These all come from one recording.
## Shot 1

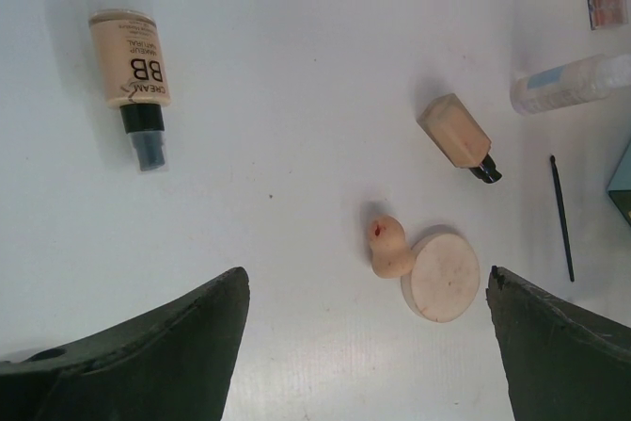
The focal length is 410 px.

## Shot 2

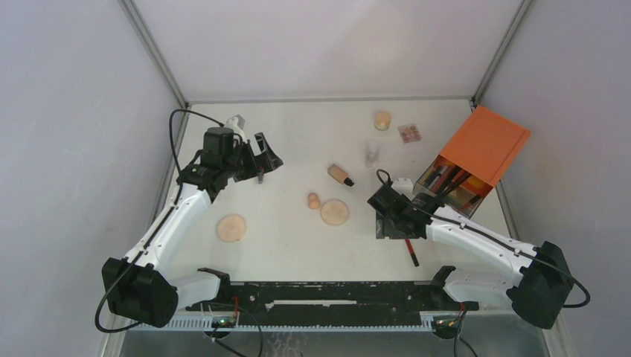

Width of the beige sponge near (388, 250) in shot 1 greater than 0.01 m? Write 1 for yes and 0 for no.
1
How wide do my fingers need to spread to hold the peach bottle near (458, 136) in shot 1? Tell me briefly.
Approximately 0.040 m.
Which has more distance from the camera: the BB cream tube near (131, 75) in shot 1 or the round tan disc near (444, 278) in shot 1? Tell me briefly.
That would be the round tan disc.
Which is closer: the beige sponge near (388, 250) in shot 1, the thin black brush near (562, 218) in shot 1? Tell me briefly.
The beige sponge, by the look of it.
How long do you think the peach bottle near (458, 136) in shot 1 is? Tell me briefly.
Estimated 0.104 m.
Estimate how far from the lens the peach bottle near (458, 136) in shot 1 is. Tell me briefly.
Approximately 0.371 m.
